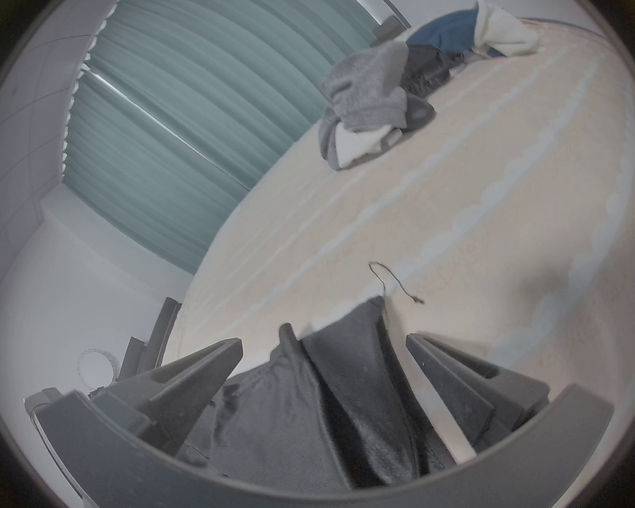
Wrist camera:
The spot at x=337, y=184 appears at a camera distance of 26 centimetres.
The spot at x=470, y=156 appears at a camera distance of 11 centimetres.
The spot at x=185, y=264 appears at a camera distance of 212 centimetres.
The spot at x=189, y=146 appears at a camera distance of 120 centimetres.
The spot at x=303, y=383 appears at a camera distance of 12 centimetres.
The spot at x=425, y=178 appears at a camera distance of 14 centimetres.
